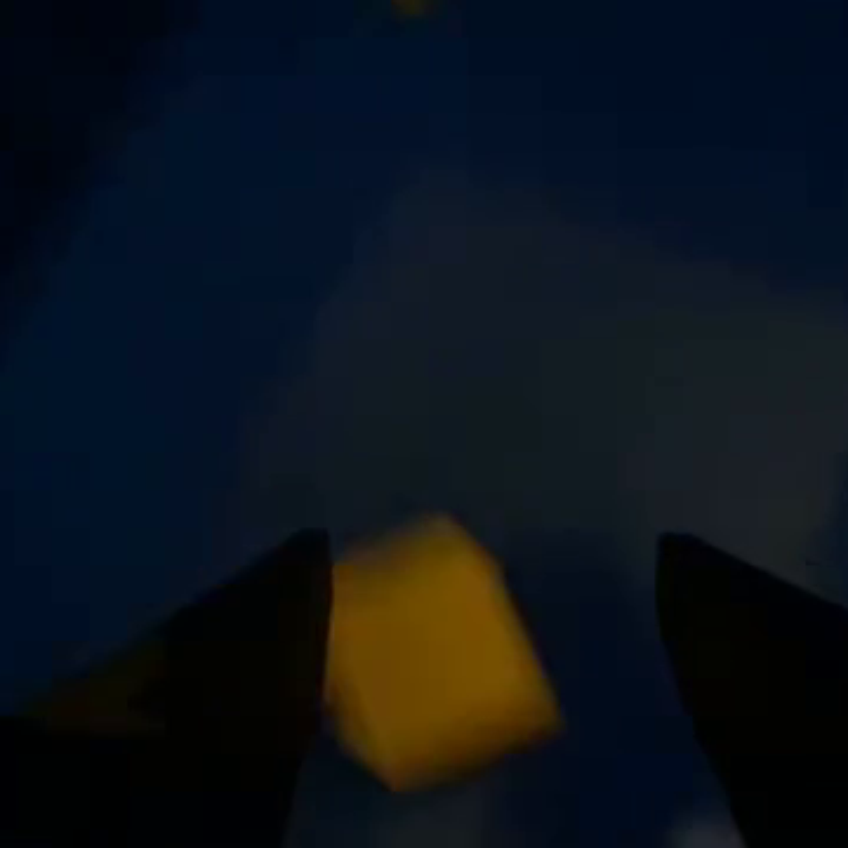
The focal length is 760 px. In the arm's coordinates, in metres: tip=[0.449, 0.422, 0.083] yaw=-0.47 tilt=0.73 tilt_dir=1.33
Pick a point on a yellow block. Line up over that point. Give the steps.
Yellow block: at (427, 648)
Where the gripper would land: (528, 600)
Offset right in the image ≈ -0.014 m
Offset up in the image ≈ -0.010 m
Image right, in the arm's axes = (cos(yaw), sin(yaw)) = (cos(-0.47), sin(-0.47)) = (0.892, -0.453)
Image up, in the arm's axes = (-sin(yaw), cos(yaw)) = (0.453, 0.892)
Move = offset right * image right + offset up * image up = -0.014 * (0.892, -0.453) + (-0.010) * (0.453, 0.892) = (-0.017, -0.003) m
Goal = tip + move = (0.449, 0.422) + (-0.017, -0.003) = (0.432, 0.419) m
Length of the move = sqrt((-0.017)^2 + (-0.003)^2) = 0.017 m
Lined up to begin with (within 0.02 m)? 0.017 < 0.02, so yes
